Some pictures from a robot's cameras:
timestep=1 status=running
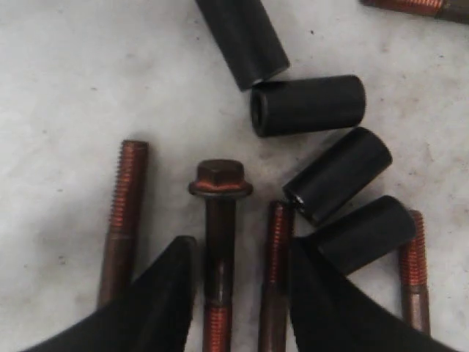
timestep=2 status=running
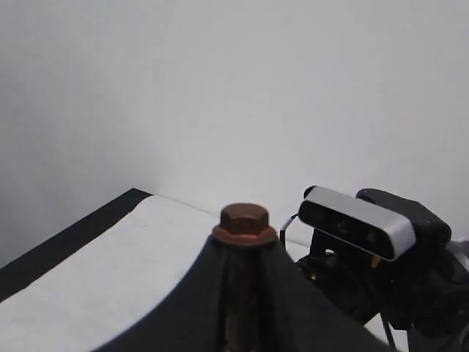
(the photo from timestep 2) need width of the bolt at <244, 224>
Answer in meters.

0.015 m

